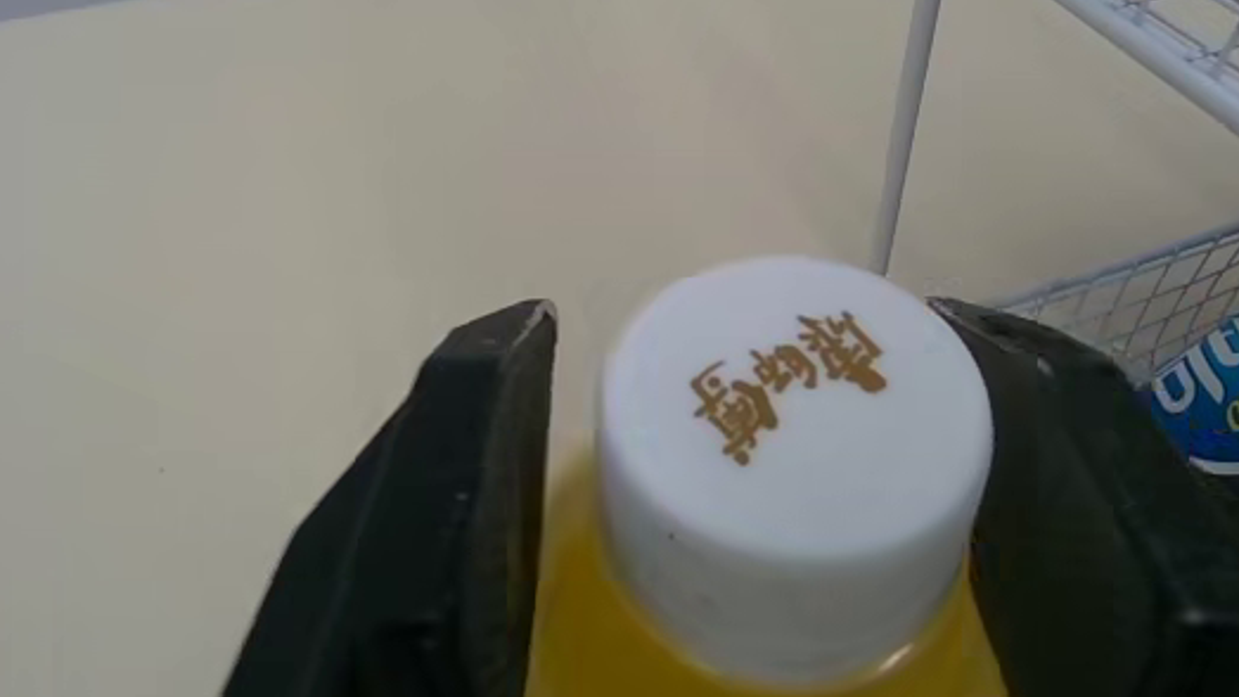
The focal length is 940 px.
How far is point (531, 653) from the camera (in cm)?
8.2
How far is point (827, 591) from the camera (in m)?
0.065
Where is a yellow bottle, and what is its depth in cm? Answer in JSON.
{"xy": [761, 636], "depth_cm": 6.9}
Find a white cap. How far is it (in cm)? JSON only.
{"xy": [792, 442], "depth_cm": 6.9}
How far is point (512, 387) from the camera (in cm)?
7.3
